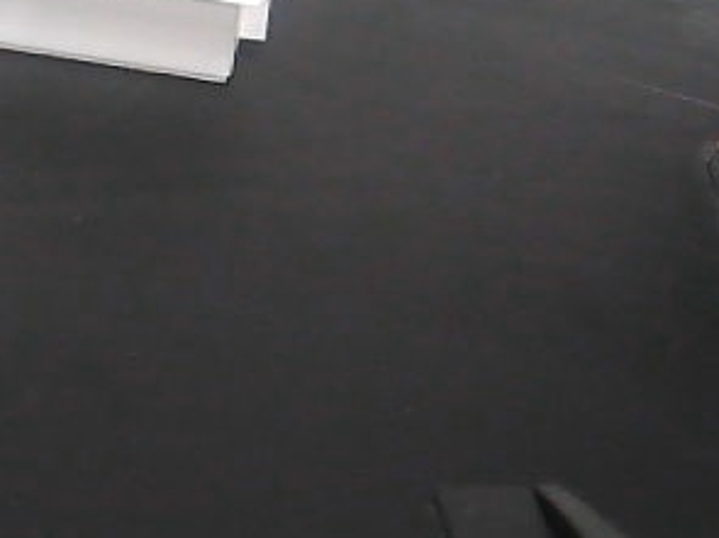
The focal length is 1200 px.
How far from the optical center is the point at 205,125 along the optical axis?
1.733ft

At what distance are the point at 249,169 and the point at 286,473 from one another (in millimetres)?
167

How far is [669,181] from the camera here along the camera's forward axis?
55.6 cm

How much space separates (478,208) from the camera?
0.515 meters

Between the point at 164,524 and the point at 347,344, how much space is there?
106mm

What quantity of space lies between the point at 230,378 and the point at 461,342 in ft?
0.292

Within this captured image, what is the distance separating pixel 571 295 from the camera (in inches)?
18.86

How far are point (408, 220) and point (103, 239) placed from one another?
12.6 centimetres

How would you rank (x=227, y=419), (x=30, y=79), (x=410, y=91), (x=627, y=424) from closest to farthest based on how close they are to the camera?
(x=227, y=419) → (x=627, y=424) → (x=30, y=79) → (x=410, y=91)

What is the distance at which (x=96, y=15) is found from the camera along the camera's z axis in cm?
53.2

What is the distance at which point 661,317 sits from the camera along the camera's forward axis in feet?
1.569

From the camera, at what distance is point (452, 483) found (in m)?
0.392

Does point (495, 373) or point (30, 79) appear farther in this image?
point (30, 79)

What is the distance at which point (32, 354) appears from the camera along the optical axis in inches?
15.78

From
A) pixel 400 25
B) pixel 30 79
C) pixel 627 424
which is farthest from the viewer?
pixel 400 25

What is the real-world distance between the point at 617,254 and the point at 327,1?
0.226 meters

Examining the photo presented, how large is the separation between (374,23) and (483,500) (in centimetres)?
53.6

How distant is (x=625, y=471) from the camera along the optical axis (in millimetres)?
412

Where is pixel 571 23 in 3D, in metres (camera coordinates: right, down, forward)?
(0.111, -0.131, 0.663)

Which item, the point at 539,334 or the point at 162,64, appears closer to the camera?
the point at 539,334

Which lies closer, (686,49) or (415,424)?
(415,424)

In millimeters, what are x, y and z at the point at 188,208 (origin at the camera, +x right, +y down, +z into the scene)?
(-68, -25, 480)

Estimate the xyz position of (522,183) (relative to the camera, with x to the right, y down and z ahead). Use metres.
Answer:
(0.069, -0.037, 0.535)
